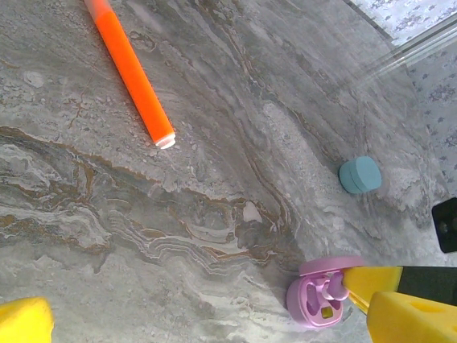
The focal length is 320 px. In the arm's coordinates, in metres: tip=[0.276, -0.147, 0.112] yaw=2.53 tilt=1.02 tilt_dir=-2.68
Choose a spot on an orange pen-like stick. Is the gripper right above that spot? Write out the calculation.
Orange pen-like stick: pixel (129, 66)
Spot straight below the gripper: (93, 318)
Offset right in the image ≈ -0.004 m
Offset up in the image ≈ 0.157 m
Image right, in the arm's axes = (cos(yaw), sin(yaw)) = (cos(2.53), sin(2.53)) = (-0.819, 0.574)
Image up, in the arm's axes = (-sin(yaw), cos(yaw)) = (-0.574, -0.819)
Move = offset right × image right + offset up × image up = -0.004 × (-0.819, 0.574) + 0.157 × (-0.574, -0.819) = (-0.087, -0.131) m
New position = tip + move = (0.276, -0.147) + (-0.087, -0.131) = (0.189, -0.278) m
Length of the move = √((-0.087)² + (-0.131)²) = 0.157 m
Lined up (within 0.02 m)? 0.157 ≥ 0.02, so no
